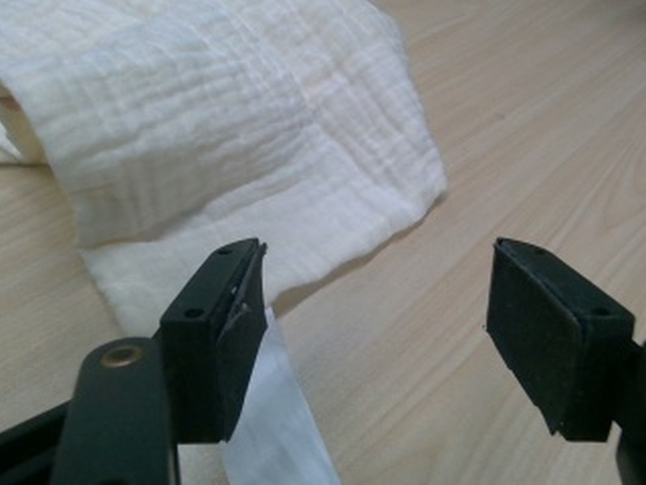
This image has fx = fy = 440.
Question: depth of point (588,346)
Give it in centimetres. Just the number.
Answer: 6.8

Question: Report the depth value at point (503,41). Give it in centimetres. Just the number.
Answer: 29.5

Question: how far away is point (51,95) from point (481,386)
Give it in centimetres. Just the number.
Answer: 16.4

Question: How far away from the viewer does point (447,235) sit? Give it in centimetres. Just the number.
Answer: 18.9

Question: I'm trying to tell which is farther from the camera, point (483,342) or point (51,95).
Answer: point (483,342)

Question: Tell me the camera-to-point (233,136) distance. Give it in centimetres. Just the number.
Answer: 16.5

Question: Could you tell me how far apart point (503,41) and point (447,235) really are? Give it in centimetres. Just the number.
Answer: 18.5

